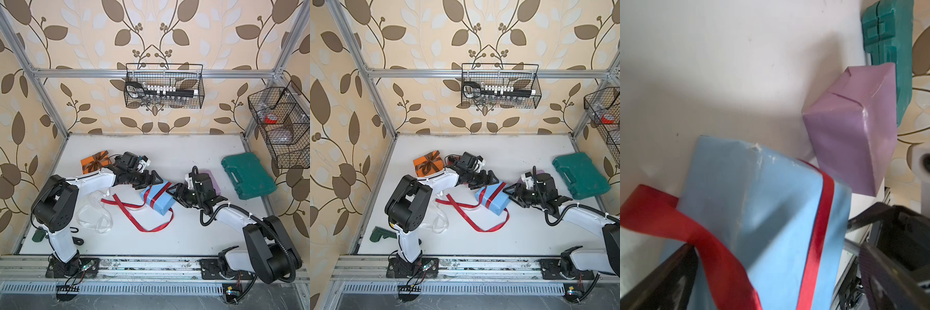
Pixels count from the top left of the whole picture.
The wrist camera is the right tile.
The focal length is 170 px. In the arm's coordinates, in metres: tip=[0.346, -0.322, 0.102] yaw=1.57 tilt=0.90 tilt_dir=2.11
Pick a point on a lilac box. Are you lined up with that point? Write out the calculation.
Lilac box: at (853, 129)
Spot straight below the gripper: (774, 250)
Offset right in the image ≈ 0.135 m
Offset up in the image ≈ 0.072 m
Image right, in the arm's axes = (cos(yaw), sin(yaw)) = (cos(1.57), sin(1.57)) = (0.001, 1.000)
Image up, in the arm's axes = (-sin(yaw), cos(yaw)) = (-1.000, 0.001)
Move = offset right * image right + offset up * image up = 0.135 * (0.001, 1.000) + 0.072 * (-1.000, 0.001) = (-0.072, 0.135) m
New position = tip + move = (0.346, -0.322) + (-0.072, 0.135) = (0.274, -0.187) m
Distance to move = sqrt((-0.072)^2 + 0.135^2) = 0.153 m
Lined up (within 0.02 m)? 0.153 >= 0.02, so no
